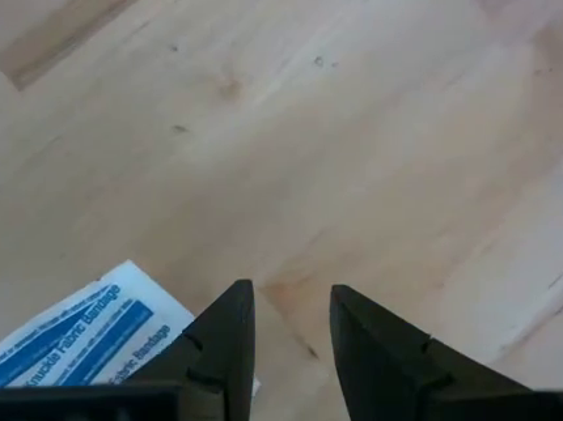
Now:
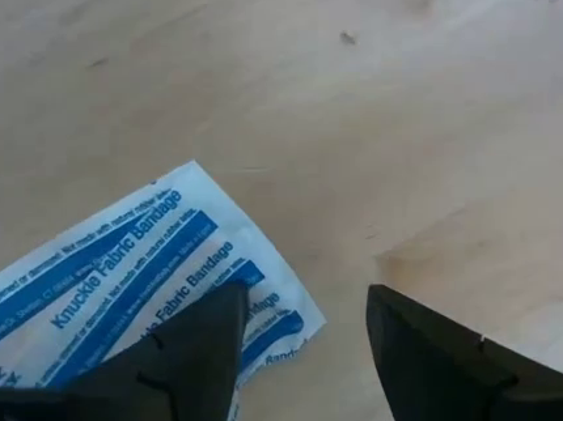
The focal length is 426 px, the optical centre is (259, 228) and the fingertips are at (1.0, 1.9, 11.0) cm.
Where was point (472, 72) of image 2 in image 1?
[288, 128]
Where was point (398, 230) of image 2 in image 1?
[273, 258]
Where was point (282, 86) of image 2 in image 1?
[139, 174]
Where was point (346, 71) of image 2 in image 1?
[187, 152]
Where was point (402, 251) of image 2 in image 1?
[281, 276]
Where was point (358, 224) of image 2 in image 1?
[236, 263]
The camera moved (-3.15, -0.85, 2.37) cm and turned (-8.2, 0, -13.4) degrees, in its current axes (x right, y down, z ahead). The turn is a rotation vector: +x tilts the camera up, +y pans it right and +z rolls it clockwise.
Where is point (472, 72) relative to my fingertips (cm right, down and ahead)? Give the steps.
In image 1: (288, 128)
Lens distortion: small
With the camera's turn undone = (288, 128) rotated by (8.2, 0, 13.4) degrees = (320, 72)
Parallax in x = 320 - 472 = -152 px
Pixels from centre = 320 - 259 = 61 px
Depth = (focal length × move right - pixels from centre × move ahead) / parallax = (426 × (-3.15) - 61 × 2.37) / (-152) = (-1341.9 - 144.57) / (-152) = -1486.47 / (-152) = 9.8 cm
Right of the camera = (x - centre x) × depth / focal length = (472 - 259) × 9.8 / 426 = 4.9 cm
Down from the camera = (y - centre y) × depth / focal length = (72 - 228) × 9.8 / 426 = -3.6 cm
From the fingertips = (right, down, depth) - fingertips = (4.9, -3.6, 9.8) - (1.0, 1.9, 11.0) = (3.9, -5.5, -1.2) cm
Between the fingers? no
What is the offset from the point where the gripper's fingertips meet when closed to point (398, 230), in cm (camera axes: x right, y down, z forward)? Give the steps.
In image 1: (273, 258)
Lens distortion: small
With the camera's turn undone = (273, 258) rotated by (8.2, 0, 13.4) degrees = (273, 200)
Parallax in x = 273 - 398 = -125 px
Pixels from centre = 273 - 259 = 14 px
Depth = (focal length × move right - pixels from centre × move ahead) / parallax = (426 × (-3.15) - 14 × 2.37) / (-125) = (-1341.9 - 33.18) / (-125) = -1375.08 / (-125) = 11.0 cm
Right of the camera = (x - centre x) × depth / focal length = (398 - 259) × 11.0 / 426 = 3.6 cm
Down from the camera = (y - centre y) × depth / focal length = (230 - 228) × 11.0 / 426 = 0.1 cm
From the fingertips = (right, down, depth) - fingertips = (3.6, 0.1, 11.0) - (1.0, 1.9, 11.0) = (2.6, -1.8, 0.0) cm
Between the fingers? maybe
